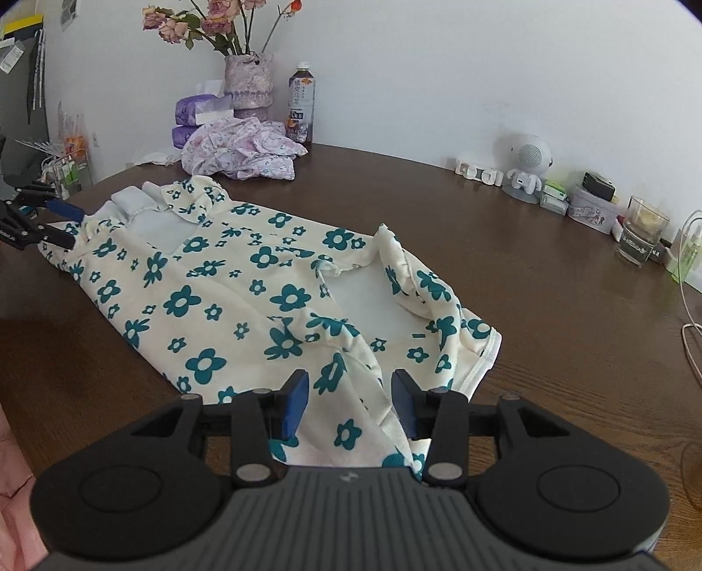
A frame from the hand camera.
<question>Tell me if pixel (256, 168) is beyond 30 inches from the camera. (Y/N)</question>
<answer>N</answer>
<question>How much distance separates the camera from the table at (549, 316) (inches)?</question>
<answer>11.3</answer>
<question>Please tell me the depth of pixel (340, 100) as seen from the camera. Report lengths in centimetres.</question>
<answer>68.7</answer>
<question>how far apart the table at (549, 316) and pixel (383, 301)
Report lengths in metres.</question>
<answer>0.173</answer>
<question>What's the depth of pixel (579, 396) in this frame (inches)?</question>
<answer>8.3</answer>
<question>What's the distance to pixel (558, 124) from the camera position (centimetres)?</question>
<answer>50.6</answer>
